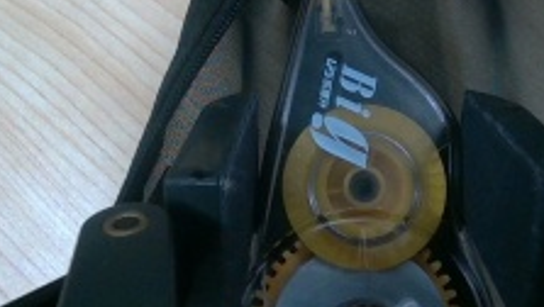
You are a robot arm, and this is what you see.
In the real scene, point (279, 28) and point (313, 252) are separated by 0.106 meters, point to point.
In the real scene, point (89, 249) and point (203, 181) are separated by 0.017 meters, point to point.
In the real scene, point (176, 225) and point (3, 293) are separated by 0.123 meters, point to point.
From the lens, point (203, 181) is about 0.074 meters away.
The range from the camera to point (89, 249) is 0.066 meters.
From the lens, point (64, 269) is about 0.171 meters away.
Of the two, point (313, 252) and point (3, 293), the one nearest the camera is point (313, 252).
